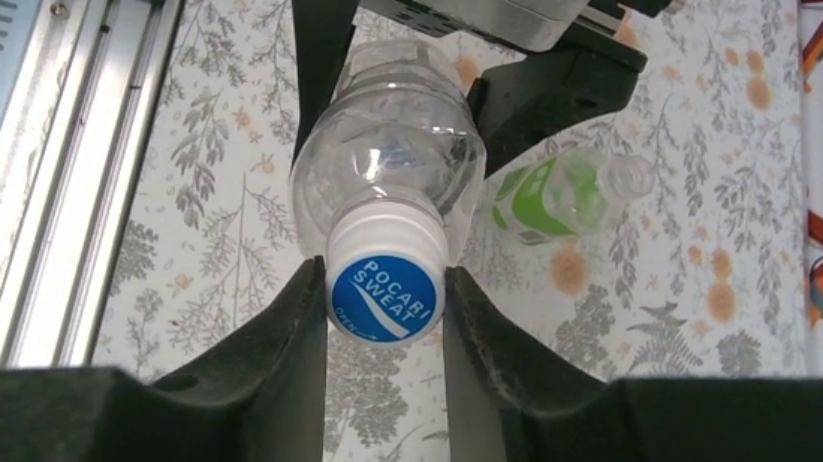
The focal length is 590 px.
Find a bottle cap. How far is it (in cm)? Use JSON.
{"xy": [388, 253], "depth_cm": 13.5}
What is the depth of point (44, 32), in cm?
42.1
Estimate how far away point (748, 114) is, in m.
0.684
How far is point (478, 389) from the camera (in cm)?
7.6
